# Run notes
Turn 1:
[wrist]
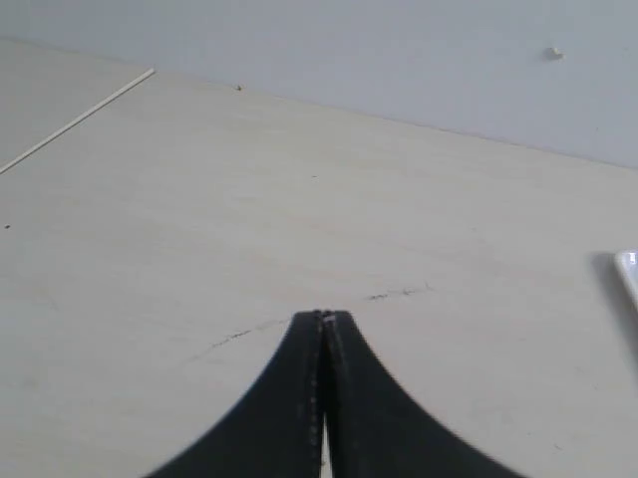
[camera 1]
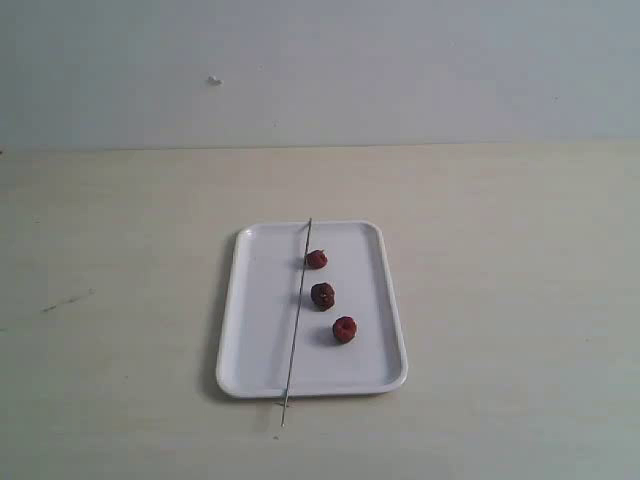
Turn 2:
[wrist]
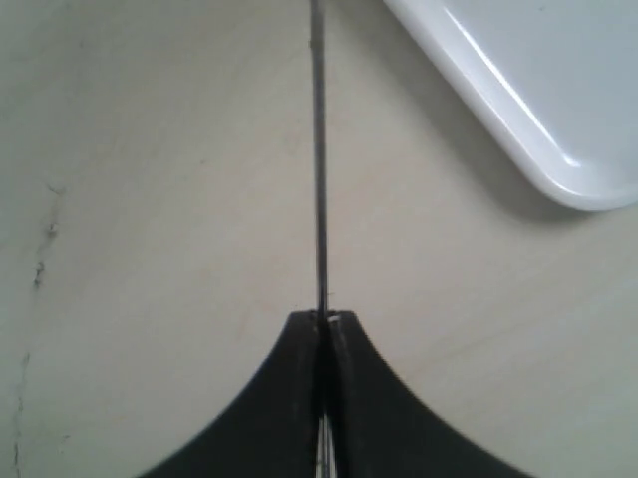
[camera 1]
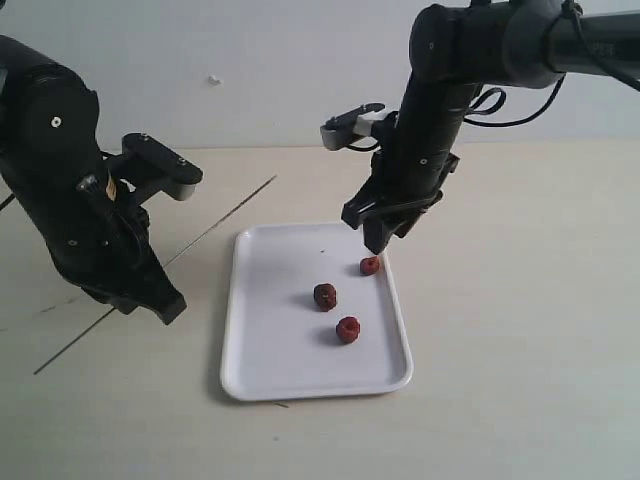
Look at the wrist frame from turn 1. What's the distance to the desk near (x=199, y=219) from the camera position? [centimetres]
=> 43.1 centimeters
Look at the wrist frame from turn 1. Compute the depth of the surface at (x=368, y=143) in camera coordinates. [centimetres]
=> 59.5 centimeters
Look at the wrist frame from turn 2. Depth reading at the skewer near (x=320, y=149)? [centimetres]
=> 21.6 centimeters
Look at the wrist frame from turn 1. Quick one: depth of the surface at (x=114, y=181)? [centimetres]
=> 46.3 centimeters
